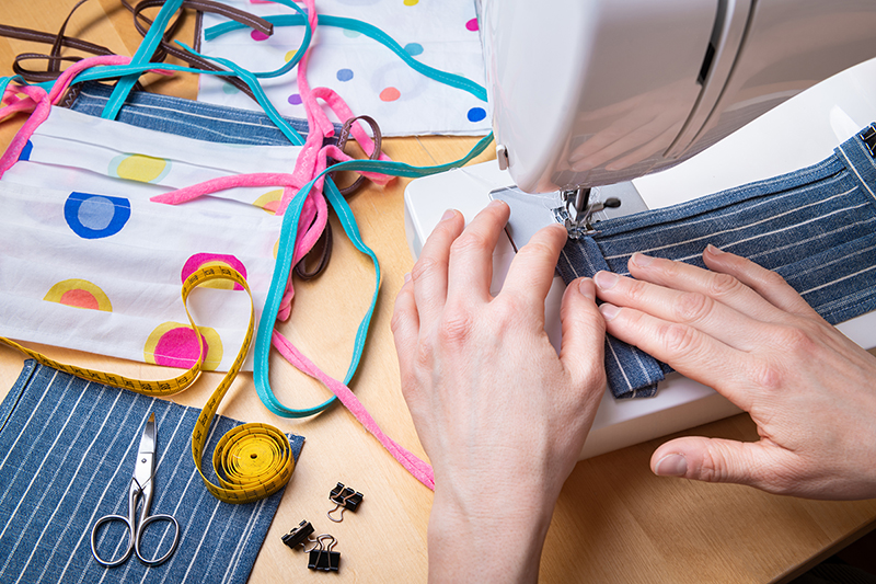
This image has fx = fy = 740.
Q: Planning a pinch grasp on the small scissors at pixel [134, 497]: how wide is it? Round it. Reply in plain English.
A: I'd estimate 2 inches.
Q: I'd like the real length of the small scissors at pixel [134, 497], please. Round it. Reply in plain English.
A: Approximately 3 inches.
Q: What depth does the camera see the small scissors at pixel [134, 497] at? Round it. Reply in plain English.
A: Maybe 16 inches.
